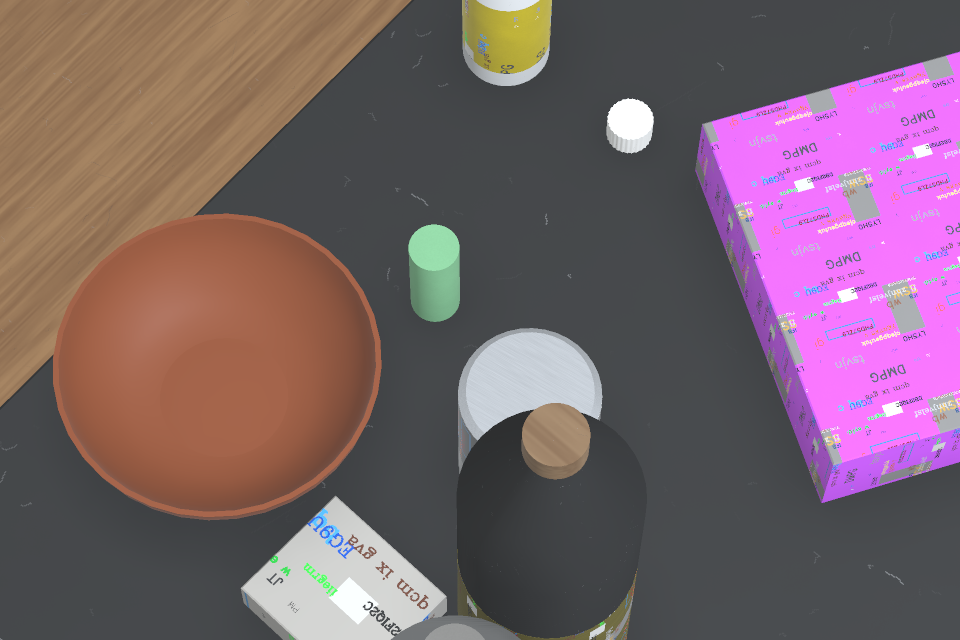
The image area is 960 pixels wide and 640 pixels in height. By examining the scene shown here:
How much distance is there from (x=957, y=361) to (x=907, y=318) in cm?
3.5

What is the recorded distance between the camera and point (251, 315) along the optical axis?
169.7 centimetres

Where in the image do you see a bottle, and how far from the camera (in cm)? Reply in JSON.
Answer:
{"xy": [550, 527], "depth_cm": 137.5}

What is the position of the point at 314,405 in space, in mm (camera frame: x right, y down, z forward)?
(-90, 47, 1675)

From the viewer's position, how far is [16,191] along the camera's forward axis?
104.76 inches

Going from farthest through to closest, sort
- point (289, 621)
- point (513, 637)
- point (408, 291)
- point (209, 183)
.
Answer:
1. point (209, 183)
2. point (408, 291)
3. point (289, 621)
4. point (513, 637)

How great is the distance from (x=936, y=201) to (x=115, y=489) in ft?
1.550

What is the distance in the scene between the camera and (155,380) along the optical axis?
1684 mm

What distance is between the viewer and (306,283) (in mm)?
1683

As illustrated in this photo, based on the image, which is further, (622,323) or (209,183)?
(209,183)

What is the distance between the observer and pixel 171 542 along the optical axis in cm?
165.1

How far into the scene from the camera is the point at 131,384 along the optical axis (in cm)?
167.9

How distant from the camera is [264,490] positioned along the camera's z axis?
164.5 cm

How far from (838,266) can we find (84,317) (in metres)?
0.408

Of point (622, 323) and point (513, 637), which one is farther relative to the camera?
point (622, 323)

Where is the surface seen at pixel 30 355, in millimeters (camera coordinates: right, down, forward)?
(-381, 30, 2600)

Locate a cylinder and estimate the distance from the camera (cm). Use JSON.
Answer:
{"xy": [434, 272], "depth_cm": 164.2}

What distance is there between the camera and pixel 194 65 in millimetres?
2710

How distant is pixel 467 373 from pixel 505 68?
0.241m
